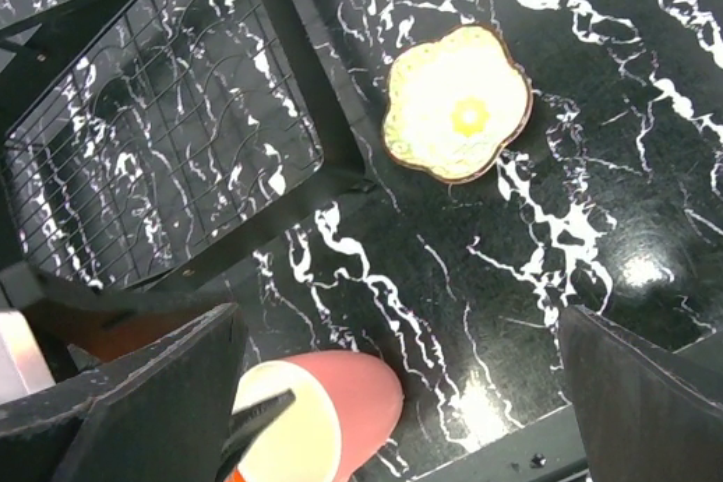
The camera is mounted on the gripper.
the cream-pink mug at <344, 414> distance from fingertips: 178mm
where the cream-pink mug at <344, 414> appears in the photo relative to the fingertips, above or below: below
